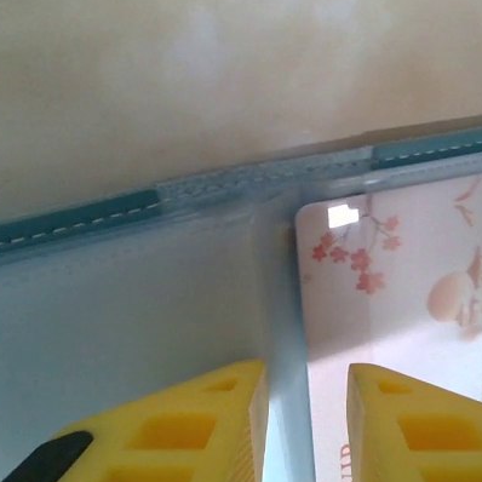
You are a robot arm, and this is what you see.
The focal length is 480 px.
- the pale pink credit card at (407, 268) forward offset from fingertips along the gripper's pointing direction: 1.9 centimeters
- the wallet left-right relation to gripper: left
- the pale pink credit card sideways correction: right 2.2 centimeters
